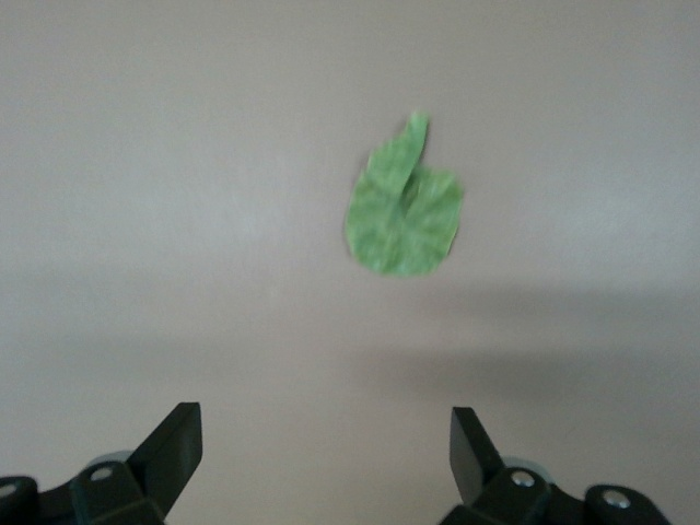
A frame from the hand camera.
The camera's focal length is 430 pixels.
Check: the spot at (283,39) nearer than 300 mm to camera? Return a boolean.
false

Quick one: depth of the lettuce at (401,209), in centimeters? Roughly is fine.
39 cm

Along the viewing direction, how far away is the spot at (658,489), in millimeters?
398 mm

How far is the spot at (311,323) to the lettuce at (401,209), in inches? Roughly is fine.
5 in

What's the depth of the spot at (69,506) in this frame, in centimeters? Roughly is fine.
10 cm

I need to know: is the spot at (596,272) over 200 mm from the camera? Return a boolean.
true

